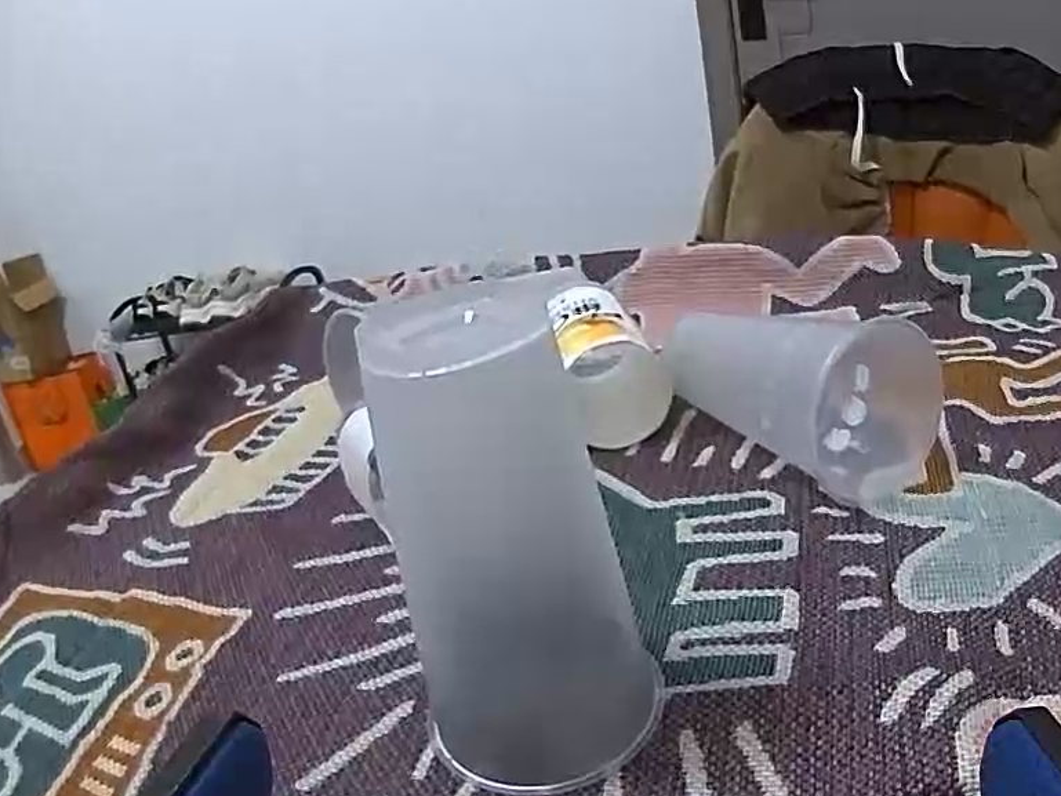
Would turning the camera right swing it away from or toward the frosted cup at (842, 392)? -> toward
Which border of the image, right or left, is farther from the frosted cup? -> left
